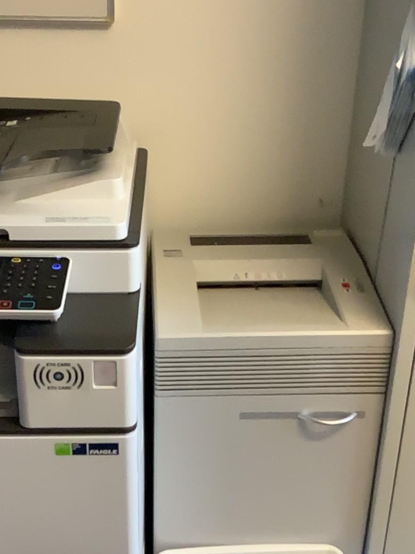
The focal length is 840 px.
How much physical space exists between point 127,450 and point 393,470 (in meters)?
0.59

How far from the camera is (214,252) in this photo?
178cm

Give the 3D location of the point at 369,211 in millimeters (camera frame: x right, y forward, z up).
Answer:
(337, 1775, 135)

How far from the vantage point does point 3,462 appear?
1.35 m

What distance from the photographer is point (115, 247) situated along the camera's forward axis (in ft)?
4.58

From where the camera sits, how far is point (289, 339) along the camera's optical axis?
1535mm

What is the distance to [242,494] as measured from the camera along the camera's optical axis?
1.69 m

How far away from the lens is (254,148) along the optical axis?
188 centimetres

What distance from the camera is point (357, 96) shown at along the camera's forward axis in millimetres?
1802

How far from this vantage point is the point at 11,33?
1719mm

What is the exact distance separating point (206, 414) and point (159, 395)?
0.10 meters

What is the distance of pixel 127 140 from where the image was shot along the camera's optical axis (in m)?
1.83

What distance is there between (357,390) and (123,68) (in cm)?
82

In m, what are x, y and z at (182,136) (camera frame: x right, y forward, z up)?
(-0.06, 1.85, 0.31)

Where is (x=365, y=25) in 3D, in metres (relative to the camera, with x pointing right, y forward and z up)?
(0.32, 1.75, 0.52)
